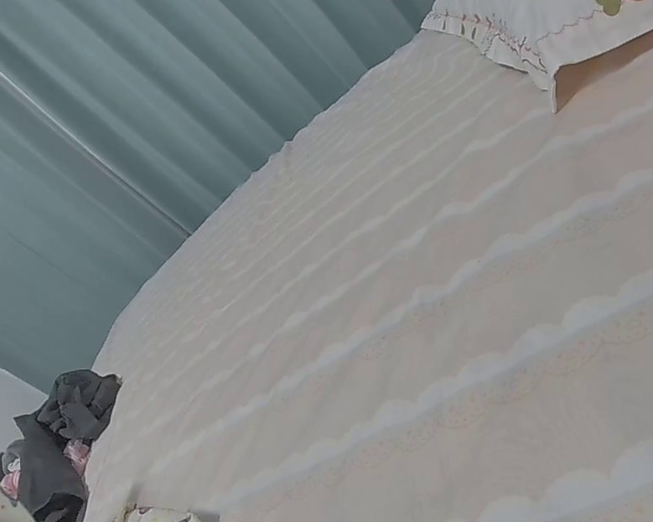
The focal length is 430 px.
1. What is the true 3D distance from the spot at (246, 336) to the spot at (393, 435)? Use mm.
277
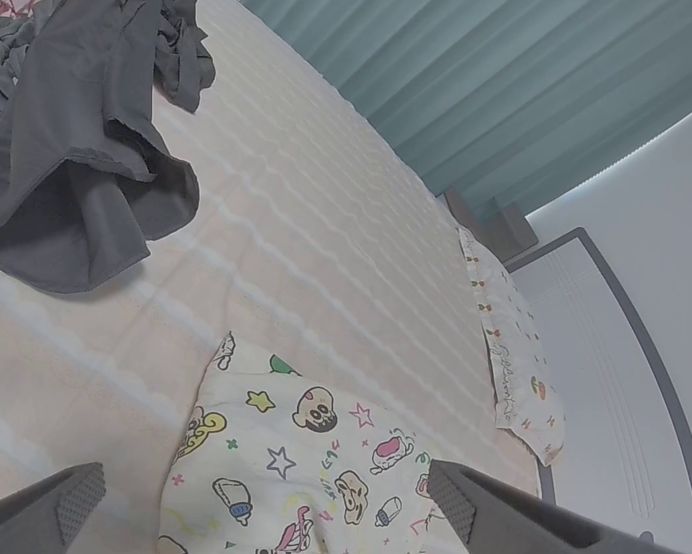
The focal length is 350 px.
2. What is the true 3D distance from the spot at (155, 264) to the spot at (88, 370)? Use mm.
113
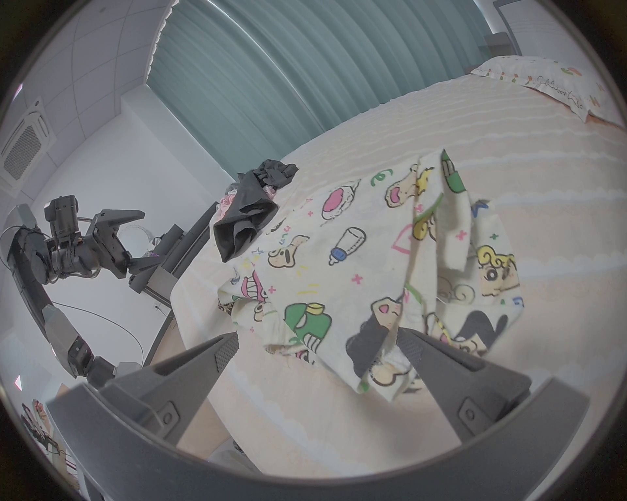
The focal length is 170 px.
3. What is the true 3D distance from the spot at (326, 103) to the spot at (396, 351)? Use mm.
1720
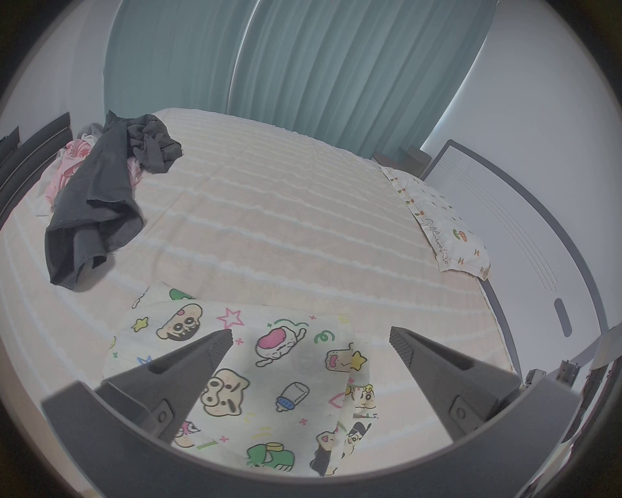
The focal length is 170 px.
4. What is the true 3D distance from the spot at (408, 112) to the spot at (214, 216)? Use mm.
1657
